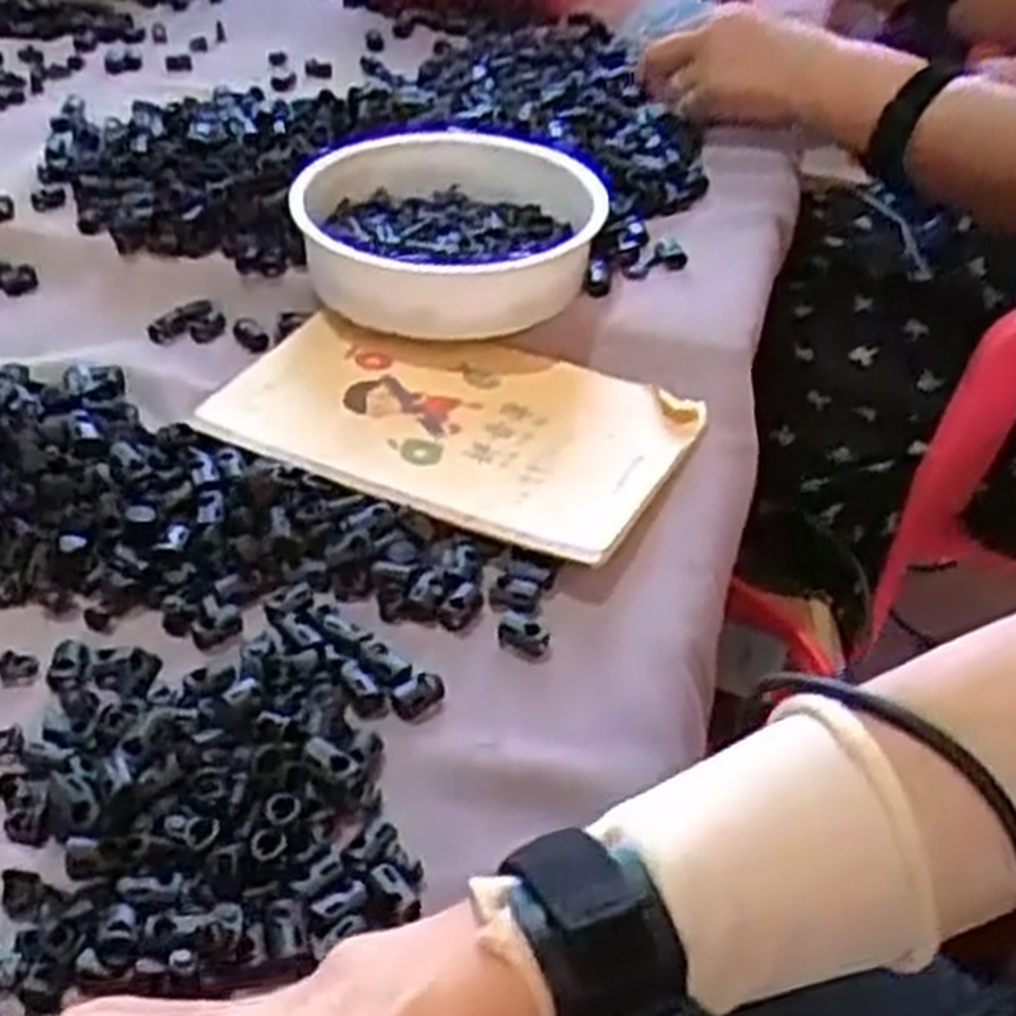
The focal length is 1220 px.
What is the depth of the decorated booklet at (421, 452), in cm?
58.0
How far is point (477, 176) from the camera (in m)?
0.643
